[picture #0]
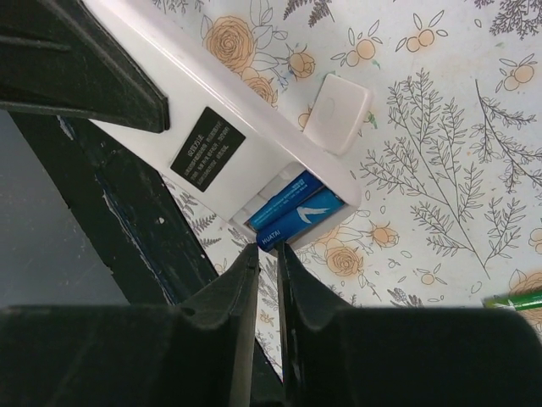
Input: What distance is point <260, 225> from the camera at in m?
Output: 0.141
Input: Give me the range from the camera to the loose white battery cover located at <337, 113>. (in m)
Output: 0.232
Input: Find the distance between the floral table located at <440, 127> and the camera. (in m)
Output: 0.219
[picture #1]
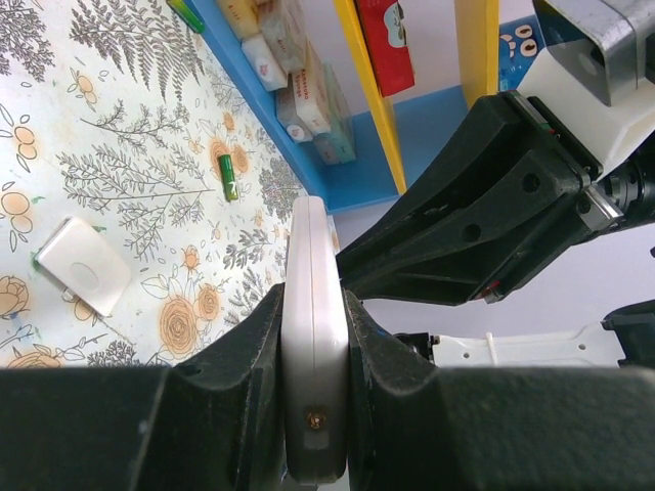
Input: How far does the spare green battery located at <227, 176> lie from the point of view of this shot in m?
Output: 0.375
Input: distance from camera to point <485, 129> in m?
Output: 0.178
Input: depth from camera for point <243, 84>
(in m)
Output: 0.442
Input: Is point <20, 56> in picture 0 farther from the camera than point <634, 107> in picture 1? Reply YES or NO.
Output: NO.
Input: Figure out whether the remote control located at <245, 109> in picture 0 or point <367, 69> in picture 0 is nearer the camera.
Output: remote control located at <245, 109> in picture 0
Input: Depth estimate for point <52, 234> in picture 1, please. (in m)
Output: 0.200
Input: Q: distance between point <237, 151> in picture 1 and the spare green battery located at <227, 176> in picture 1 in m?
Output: 0.054
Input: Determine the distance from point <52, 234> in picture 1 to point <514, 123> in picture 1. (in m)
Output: 0.225
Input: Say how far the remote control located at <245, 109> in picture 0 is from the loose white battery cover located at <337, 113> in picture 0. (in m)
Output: 0.136
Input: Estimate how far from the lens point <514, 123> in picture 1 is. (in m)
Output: 0.171
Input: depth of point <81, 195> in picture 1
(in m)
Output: 0.221
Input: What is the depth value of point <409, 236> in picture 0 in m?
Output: 0.247
